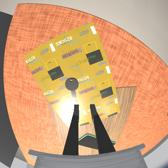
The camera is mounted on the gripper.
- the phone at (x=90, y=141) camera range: 0.258 meters
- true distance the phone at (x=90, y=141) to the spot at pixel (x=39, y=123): 0.178 meters
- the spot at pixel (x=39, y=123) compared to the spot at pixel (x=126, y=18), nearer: the spot at pixel (x=39, y=123)
